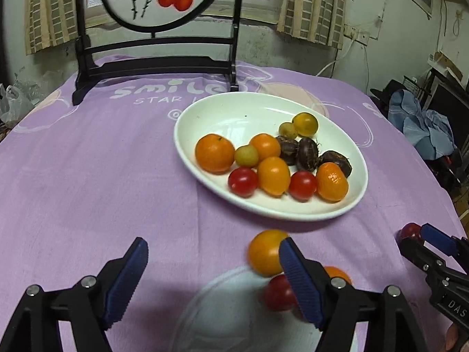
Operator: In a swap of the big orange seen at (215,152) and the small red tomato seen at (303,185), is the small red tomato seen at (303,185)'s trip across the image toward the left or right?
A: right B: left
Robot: B
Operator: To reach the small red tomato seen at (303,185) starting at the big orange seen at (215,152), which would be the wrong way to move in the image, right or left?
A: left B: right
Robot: A
